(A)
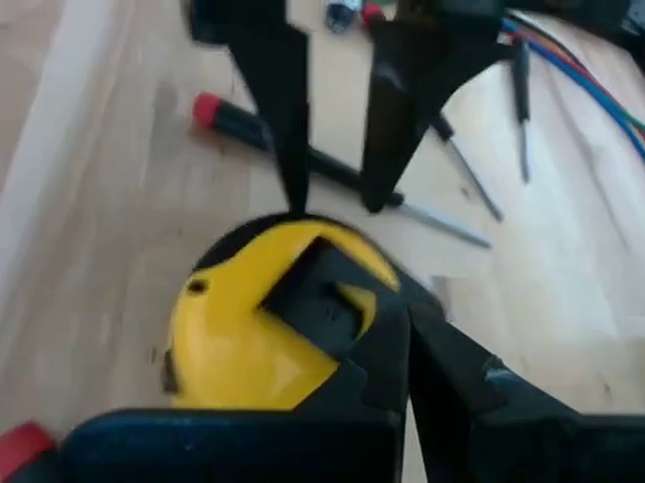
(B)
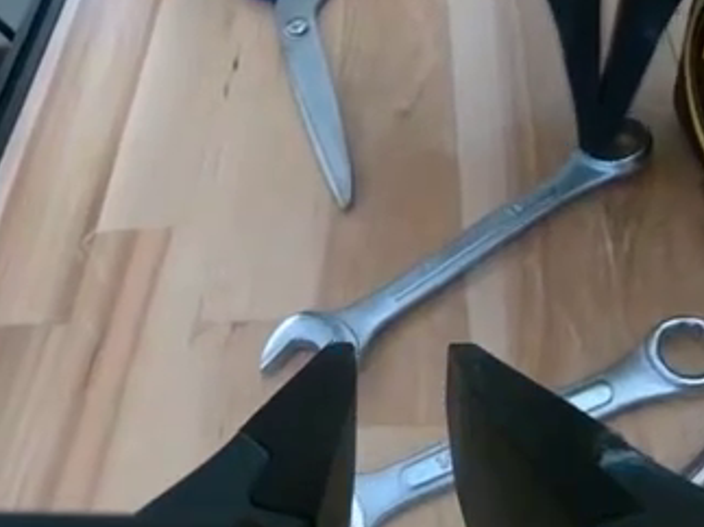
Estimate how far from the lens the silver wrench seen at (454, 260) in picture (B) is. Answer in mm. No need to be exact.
220 millimeters from the camera.
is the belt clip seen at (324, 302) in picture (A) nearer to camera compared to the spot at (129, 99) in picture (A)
yes
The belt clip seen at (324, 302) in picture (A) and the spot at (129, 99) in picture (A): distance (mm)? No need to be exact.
I'd say 142 millimeters.
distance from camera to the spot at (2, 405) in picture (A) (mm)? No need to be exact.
136 millimeters, roughly.
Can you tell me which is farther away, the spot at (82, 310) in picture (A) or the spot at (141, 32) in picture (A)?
The spot at (141, 32) in picture (A) lies farther out.
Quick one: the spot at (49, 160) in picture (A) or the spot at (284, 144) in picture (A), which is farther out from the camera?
It's the spot at (49, 160) in picture (A).
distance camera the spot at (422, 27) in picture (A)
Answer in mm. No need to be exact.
141 millimeters.
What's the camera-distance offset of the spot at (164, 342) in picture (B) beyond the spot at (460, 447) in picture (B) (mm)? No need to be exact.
Roughly 128 millimeters.
